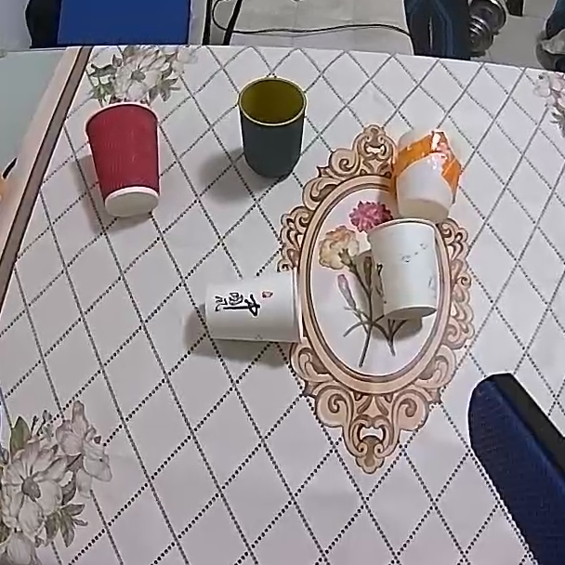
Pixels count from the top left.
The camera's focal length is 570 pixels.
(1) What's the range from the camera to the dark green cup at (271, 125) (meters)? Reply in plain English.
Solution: Measured from the camera, the dark green cup at (271, 125) is 0.574 meters away.
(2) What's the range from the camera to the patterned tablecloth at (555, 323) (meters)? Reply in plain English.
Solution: Measured from the camera, the patterned tablecloth at (555, 323) is 0.545 meters away.
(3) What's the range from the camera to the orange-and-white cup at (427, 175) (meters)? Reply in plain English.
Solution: Measured from the camera, the orange-and-white cup at (427, 175) is 0.580 meters away.
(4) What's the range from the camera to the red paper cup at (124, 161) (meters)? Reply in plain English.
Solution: Measured from the camera, the red paper cup at (124, 161) is 0.611 meters away.
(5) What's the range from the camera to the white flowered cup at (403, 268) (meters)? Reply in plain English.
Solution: Measured from the camera, the white flowered cup at (403, 268) is 0.532 meters away.
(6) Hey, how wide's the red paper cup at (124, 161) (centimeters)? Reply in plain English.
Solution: The red paper cup at (124, 161) measures 7.4 centimeters across.
